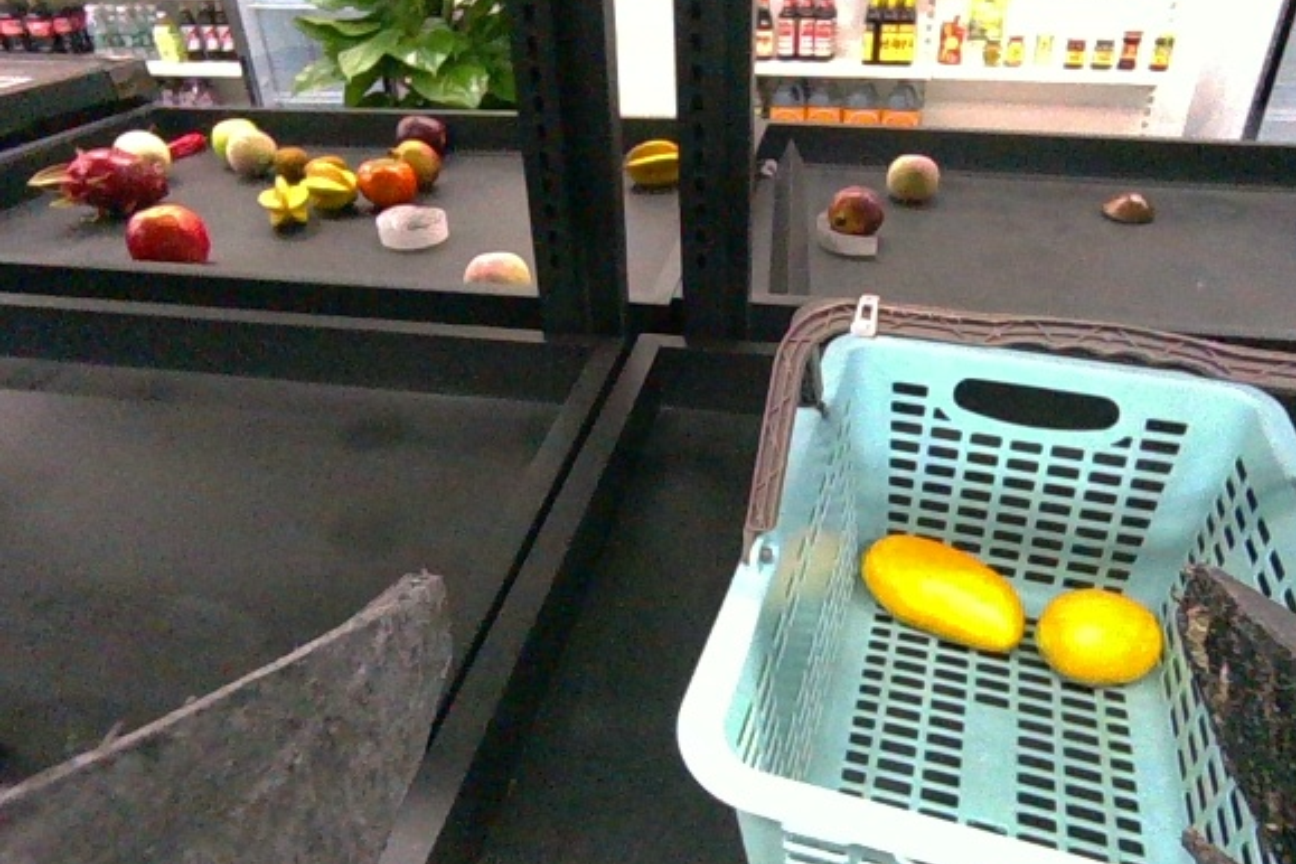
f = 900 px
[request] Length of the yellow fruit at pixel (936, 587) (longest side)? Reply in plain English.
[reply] It measures roughly 115 millimetres.
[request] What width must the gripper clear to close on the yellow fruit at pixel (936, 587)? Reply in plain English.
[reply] I'd say 61 millimetres.
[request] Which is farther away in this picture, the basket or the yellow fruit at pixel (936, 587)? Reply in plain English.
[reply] The yellow fruit, it's more distant.
